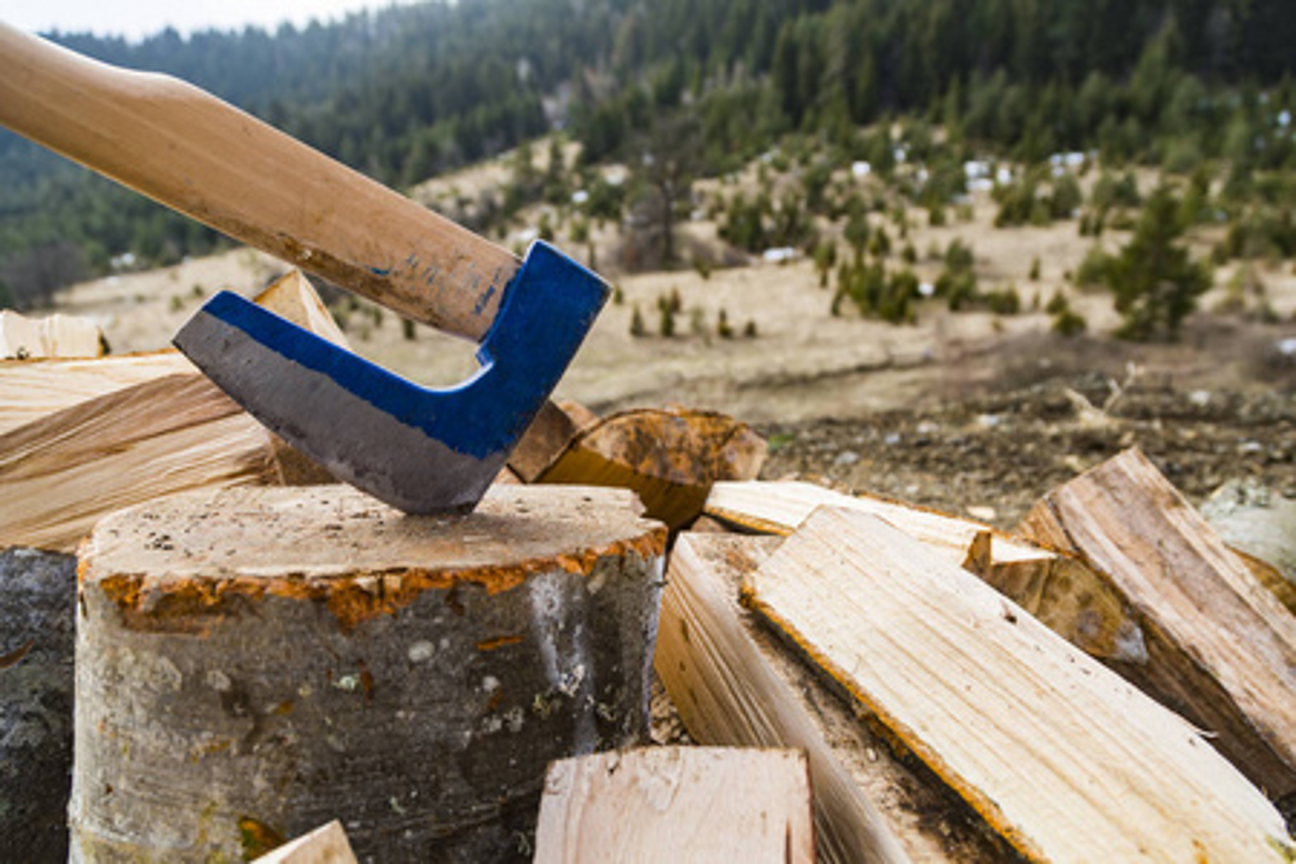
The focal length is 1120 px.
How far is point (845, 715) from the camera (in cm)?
46.6
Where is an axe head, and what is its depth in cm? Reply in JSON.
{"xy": [398, 410], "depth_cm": 48.2}
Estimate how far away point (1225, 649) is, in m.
0.552
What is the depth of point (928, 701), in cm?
44.6
